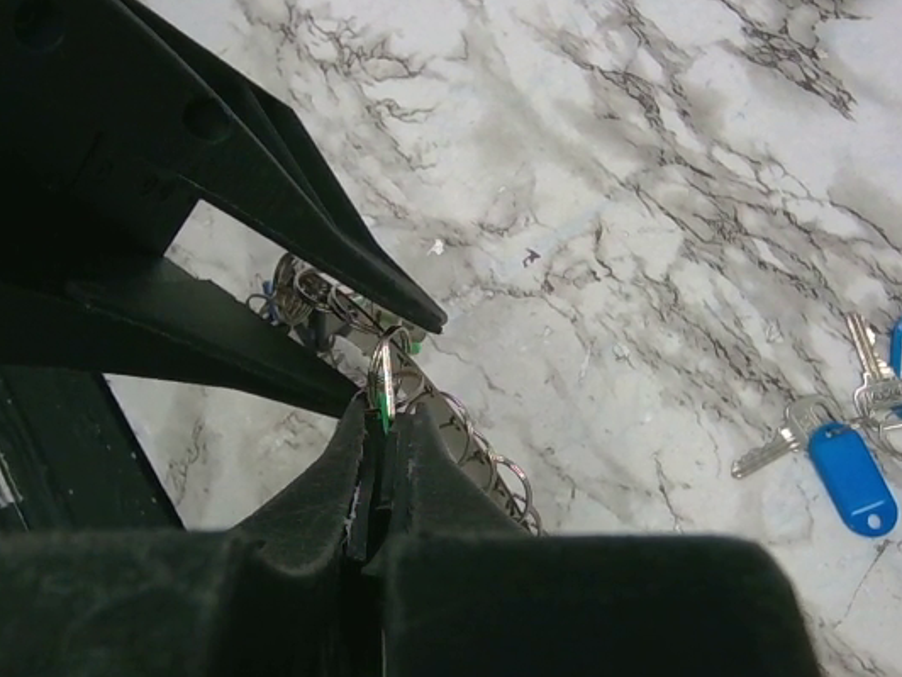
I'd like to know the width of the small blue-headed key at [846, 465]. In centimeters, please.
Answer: 2.2 centimeters
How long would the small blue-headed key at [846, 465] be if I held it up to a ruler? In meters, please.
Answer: 0.049 meters
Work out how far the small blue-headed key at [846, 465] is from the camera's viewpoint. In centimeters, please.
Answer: 27.8 centimeters
